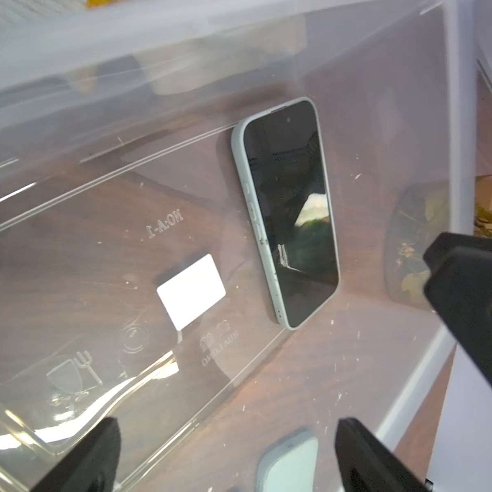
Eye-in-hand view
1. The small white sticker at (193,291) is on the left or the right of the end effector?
Left.
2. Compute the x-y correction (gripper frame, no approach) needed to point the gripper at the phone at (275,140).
Right: 3.5 centimetres / up: 7.3 centimetres.
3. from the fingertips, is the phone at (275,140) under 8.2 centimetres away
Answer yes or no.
No.
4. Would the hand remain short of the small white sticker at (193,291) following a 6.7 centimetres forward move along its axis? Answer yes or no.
Yes.
